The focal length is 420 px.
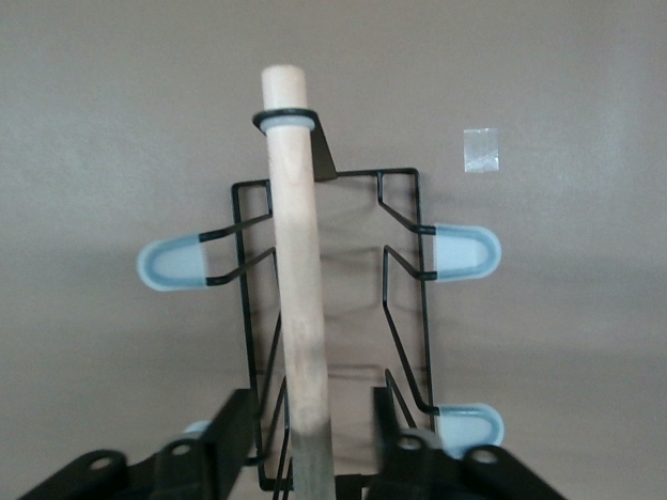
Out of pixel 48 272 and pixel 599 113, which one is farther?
pixel 48 272

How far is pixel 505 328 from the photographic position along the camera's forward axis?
296 millimetres

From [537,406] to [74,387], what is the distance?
34.8 centimetres

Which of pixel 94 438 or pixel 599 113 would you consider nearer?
pixel 599 113

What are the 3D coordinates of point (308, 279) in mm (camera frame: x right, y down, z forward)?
(-8, 9, 125)

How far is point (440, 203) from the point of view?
29.3 cm

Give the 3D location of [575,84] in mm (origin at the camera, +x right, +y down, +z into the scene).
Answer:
(168, -114, 283)

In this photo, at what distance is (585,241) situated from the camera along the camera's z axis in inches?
11.38

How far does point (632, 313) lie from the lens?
11.42 inches

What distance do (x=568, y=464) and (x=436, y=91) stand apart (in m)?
0.29

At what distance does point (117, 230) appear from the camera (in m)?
0.31

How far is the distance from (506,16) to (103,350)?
37.9 cm

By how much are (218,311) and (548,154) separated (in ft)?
0.86

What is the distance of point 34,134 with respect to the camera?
0.31 metres

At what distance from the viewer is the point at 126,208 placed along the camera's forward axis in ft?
1.00

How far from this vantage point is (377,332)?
0.988 feet

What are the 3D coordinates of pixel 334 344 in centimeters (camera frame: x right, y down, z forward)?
(0.0, 6.9, 30.3)

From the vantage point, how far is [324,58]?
291 millimetres

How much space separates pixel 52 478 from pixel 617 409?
341mm

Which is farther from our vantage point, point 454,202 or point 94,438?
point 94,438

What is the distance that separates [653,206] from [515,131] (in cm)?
11.0
